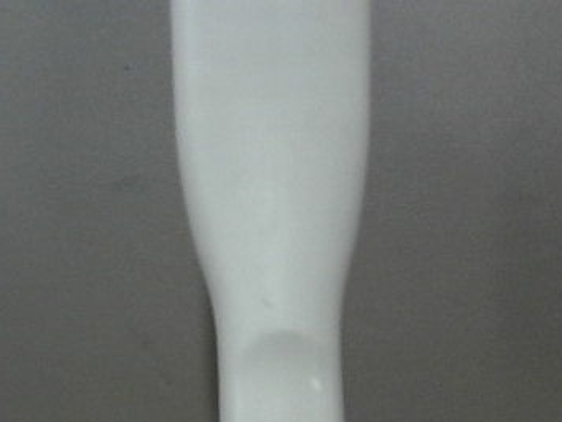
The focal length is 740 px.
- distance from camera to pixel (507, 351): 255 millimetres
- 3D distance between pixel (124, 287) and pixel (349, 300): 80 millimetres
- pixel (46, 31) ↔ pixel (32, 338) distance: 113 millimetres
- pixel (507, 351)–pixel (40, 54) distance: 196 millimetres
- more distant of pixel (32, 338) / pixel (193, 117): Pixel (32, 338)
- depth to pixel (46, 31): 267 millimetres
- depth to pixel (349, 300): 257 millimetres
